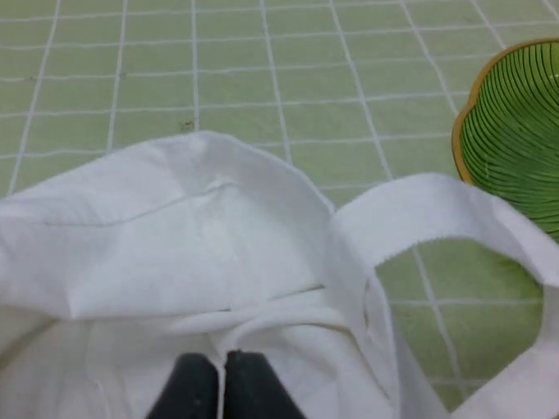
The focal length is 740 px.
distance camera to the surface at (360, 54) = 46 centimetres.
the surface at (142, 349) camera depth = 27 centimetres.
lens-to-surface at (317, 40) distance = 47 centimetres.
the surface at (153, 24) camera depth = 49 centimetres.
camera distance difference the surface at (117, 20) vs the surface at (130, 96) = 7 centimetres.
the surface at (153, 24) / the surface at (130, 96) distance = 9 centimetres.
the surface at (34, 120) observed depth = 40 centimetres.
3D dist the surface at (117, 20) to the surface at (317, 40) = 13 centimetres.
